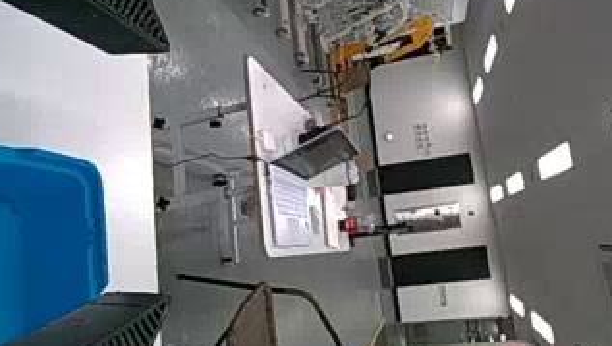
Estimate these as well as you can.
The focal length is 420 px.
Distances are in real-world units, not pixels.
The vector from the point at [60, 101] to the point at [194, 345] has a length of 5.8ft.
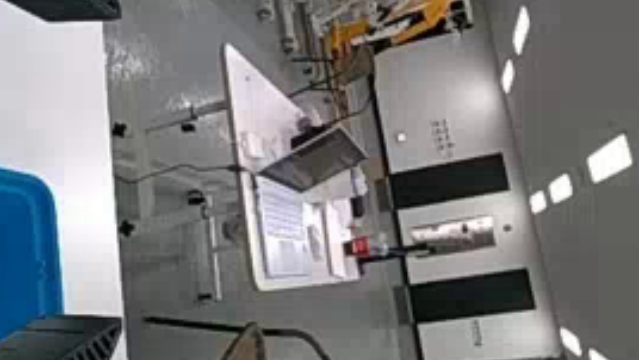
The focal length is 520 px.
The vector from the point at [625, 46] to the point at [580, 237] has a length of 10.1ft.
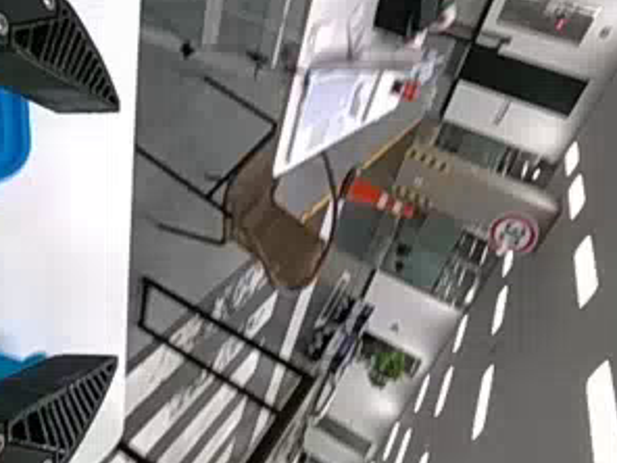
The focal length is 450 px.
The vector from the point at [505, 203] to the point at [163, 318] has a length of 21.7ft.
